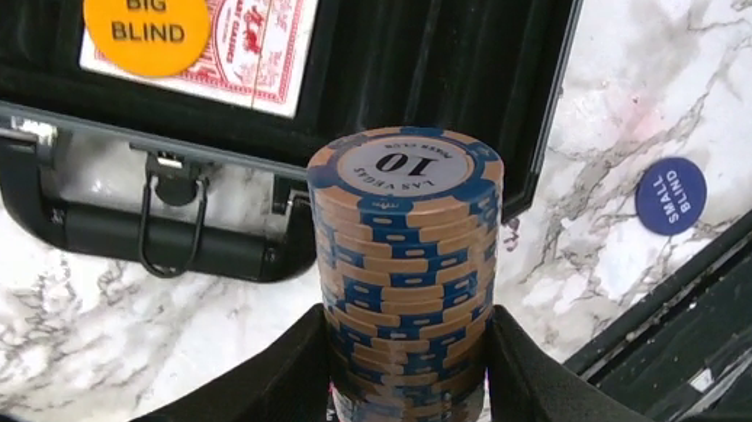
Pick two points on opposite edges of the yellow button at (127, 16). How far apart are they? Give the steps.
True size ≈ 4.9 cm
Opposite edges: (84, 16), (209, 16)
Apparent size = 209 - 84 = 125 px
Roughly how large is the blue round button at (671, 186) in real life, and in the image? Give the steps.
True size ≈ 4.7 cm
Opposite edges: (671, 158), (671, 235)
Apparent size = 235 - 158 = 77 px
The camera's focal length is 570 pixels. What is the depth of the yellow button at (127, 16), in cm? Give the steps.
Depth = focal length · true size / apparent size = 570 · 4.9 / 125 = 22.3 cm
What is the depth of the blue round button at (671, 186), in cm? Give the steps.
Depth = focal length · true size / apparent size = 570 · 4.7 / 77 = 34.8 cm
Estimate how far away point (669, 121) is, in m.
0.338
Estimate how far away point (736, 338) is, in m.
0.384
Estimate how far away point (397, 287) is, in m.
0.110
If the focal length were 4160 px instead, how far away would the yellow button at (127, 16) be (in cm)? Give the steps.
Depth = focal length · true size / apparent size = 4160 · 4.9 / 125 = 163.1 cm
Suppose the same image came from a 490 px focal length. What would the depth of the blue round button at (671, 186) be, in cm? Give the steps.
Depth = focal length · true size / apparent size = 490 · 4.7 / 77 = 29.9 cm
